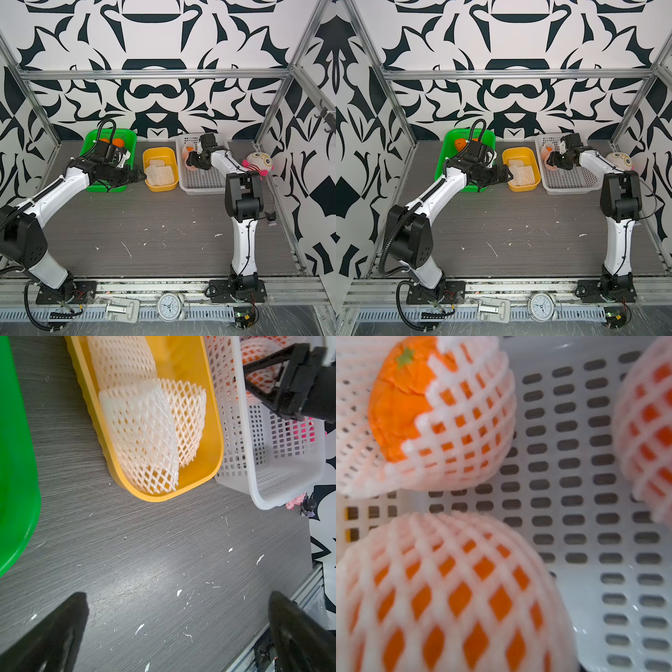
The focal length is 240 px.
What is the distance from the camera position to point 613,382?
0.455 ft

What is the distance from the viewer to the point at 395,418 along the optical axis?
8.7 cm

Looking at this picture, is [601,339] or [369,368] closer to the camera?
[369,368]

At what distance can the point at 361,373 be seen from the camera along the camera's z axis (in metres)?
0.09

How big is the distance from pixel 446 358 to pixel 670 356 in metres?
0.07

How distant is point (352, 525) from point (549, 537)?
4.15 inches

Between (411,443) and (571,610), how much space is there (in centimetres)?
11.8

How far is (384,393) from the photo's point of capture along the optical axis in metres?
0.09

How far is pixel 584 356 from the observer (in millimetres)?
140

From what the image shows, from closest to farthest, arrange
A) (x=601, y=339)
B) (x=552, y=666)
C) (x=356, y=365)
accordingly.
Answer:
(x=552, y=666) < (x=356, y=365) < (x=601, y=339)

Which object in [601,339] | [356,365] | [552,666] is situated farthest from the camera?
[601,339]

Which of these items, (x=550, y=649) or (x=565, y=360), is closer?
(x=550, y=649)

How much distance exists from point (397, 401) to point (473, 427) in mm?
32

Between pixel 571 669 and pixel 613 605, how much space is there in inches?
3.15

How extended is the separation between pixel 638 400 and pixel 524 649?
8.3cm

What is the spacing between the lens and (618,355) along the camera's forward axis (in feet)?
0.45

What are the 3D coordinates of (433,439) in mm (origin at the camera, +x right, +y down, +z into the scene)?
(-24, -20, 77)

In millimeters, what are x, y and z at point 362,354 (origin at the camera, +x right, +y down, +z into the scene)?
(-59, -58, 89)

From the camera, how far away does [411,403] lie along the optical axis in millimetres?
87

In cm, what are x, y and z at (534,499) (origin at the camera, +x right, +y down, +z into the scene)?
(1.6, -0.2, 14.7)

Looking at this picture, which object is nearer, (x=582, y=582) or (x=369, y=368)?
(x=369, y=368)

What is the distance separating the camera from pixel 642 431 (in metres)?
0.09

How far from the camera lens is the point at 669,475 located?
0.288 feet
